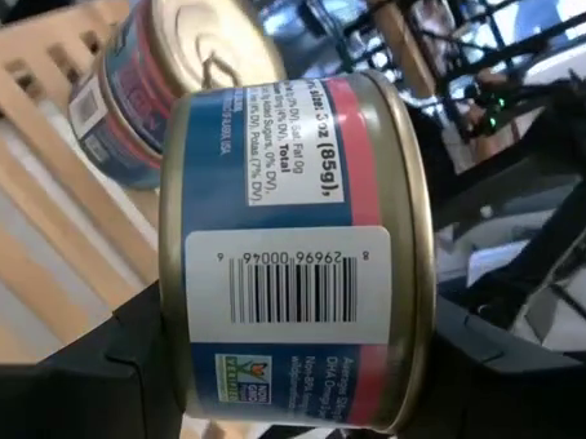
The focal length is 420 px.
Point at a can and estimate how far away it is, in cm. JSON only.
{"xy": [300, 279], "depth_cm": 6.5}
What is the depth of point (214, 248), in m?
0.067
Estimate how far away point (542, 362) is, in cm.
5.7
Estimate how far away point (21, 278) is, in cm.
17.3
